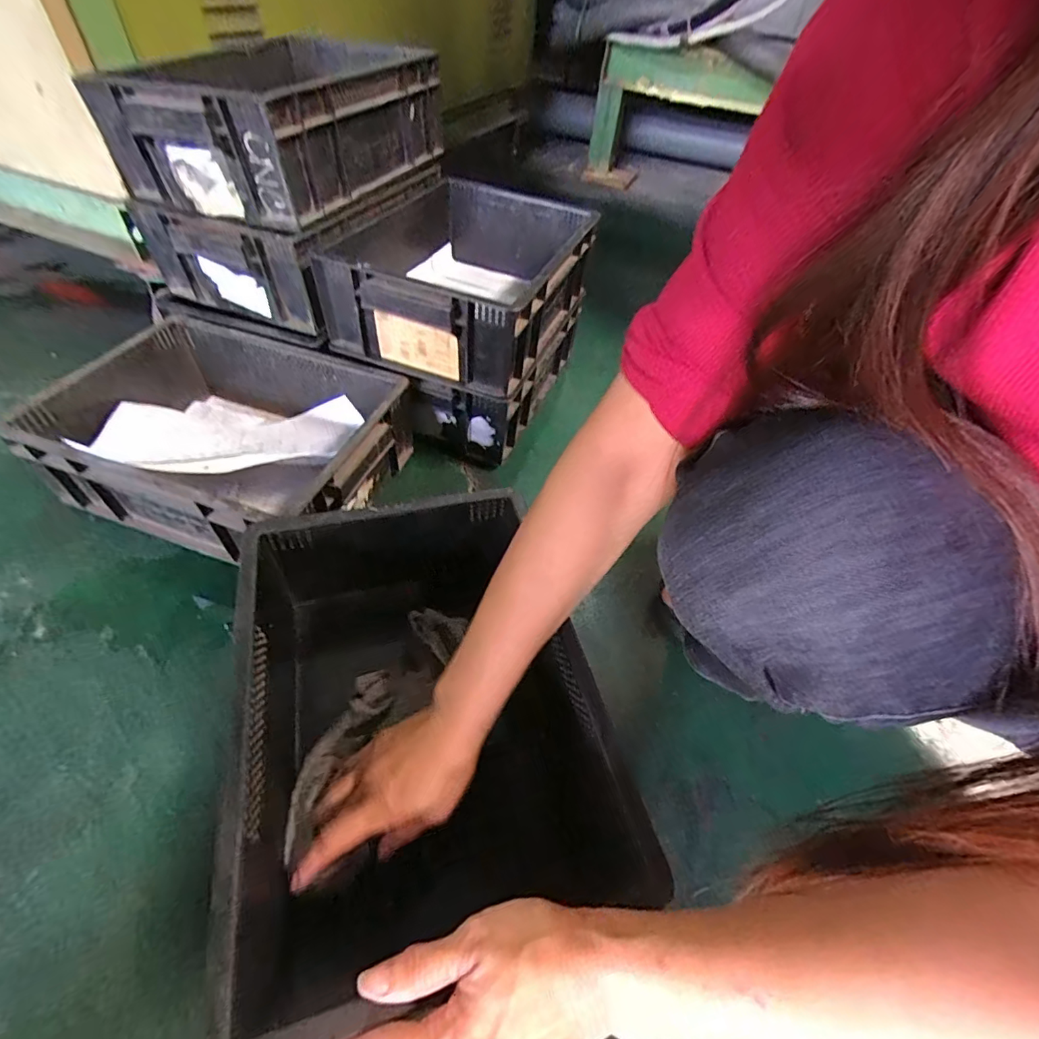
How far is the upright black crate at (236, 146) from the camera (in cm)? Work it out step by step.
Endpoints: (108, 153), (439, 90)
True span ≈ 41.8 cm
Apparent span = √((439 − 108)² + (153 − 90)²) = 337 px
Focal length ≈ 490 px
Distance = focal length × true span ÷ apparent span = 490 × 41.8 ÷ 337 = 60.8 cm
